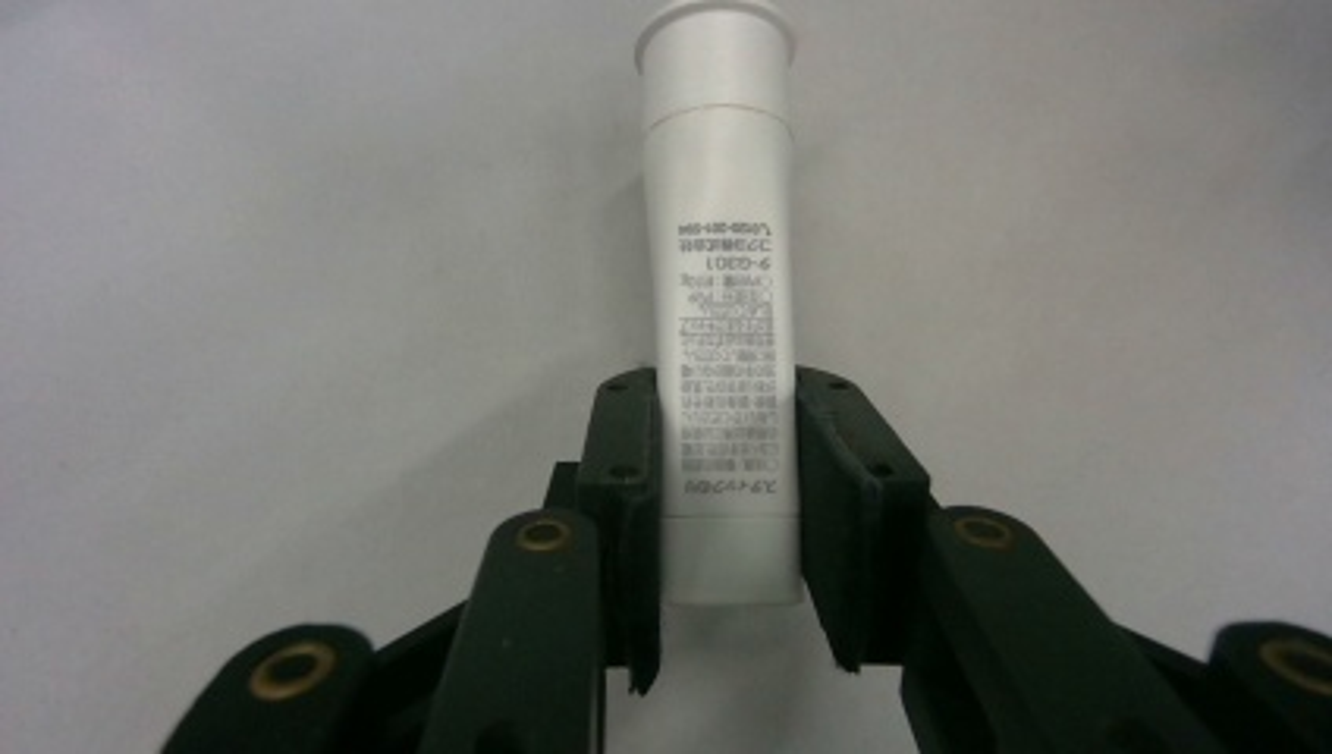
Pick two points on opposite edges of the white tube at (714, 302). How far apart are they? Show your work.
True size: about 1.7 cm
Opposite edges: (654, 304), (789, 301)
Apparent size = sqrt((789 - 654)^2 + (304 - 301)^2) = 135 px
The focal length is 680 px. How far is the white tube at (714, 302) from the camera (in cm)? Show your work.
Depth = focal length * true size / apparent size = 680 * 1.7 / 135 = 8.6 cm
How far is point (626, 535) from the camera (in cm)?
6.7
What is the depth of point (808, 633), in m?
0.113
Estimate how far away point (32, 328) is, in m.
0.114
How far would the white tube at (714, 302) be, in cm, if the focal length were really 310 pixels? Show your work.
Depth = focal length * true size / apparent size = 310 * 1.7 / 135 = 3.9 cm
